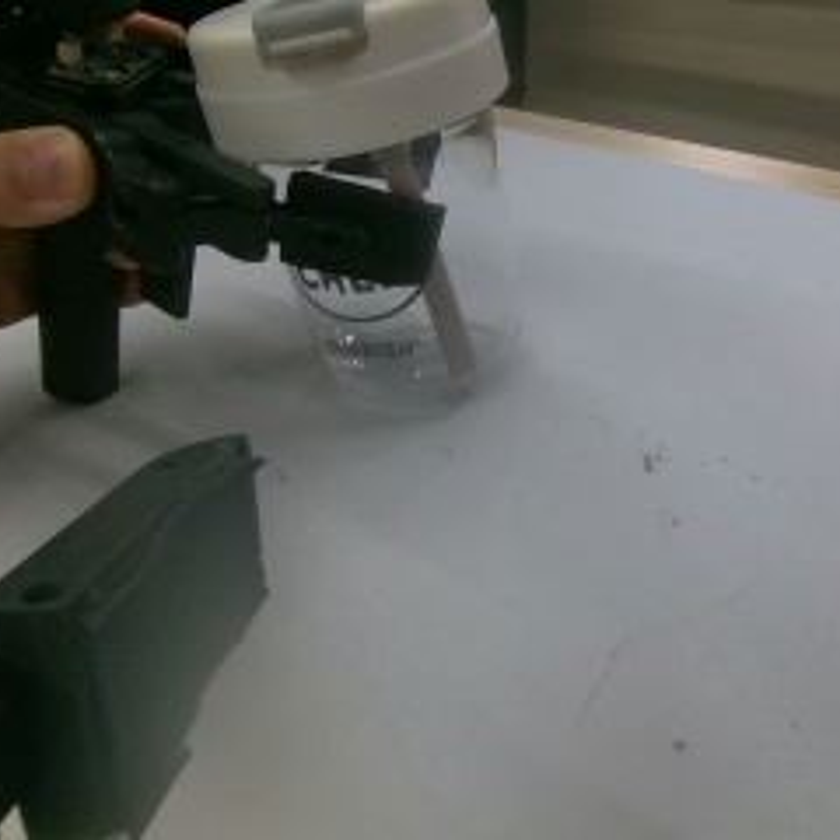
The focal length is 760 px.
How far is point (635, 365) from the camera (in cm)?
25.8
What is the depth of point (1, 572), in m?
0.195
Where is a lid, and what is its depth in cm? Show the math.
Pixel: (334, 78)
Edges: (197, 82), (505, 82)
Size in pixels = 505 - 197 = 308 px
Physical size: about 7.3 cm
Distance = focal length * physical size / size in pixels = 760 * 7.3 / 308 = 18.0 cm
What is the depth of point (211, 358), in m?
0.273
